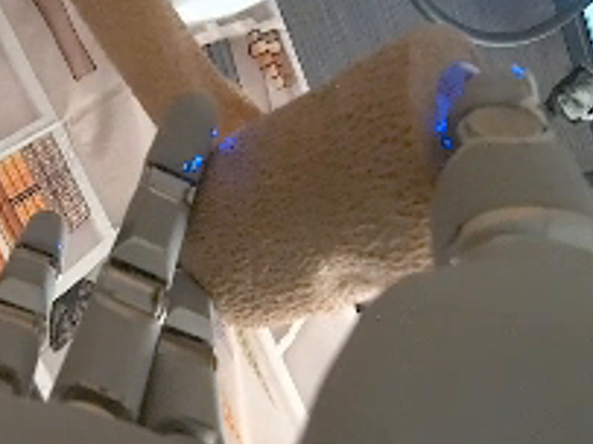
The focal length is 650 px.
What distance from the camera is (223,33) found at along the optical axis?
1082 mm

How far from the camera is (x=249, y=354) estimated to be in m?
0.973

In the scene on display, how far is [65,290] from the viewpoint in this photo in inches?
27.59

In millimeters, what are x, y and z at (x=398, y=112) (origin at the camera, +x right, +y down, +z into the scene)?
(16, -17, 118)

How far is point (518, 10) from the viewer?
79.56 inches

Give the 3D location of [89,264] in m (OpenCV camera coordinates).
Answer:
(-0.249, 0.047, 0.742)

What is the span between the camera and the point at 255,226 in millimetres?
139

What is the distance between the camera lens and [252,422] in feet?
3.099

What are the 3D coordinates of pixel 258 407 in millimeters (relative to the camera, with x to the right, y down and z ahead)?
(-62, 254, 963)

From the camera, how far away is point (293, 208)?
13.2 centimetres

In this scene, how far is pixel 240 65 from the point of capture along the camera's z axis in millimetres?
1090

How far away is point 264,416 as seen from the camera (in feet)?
3.181
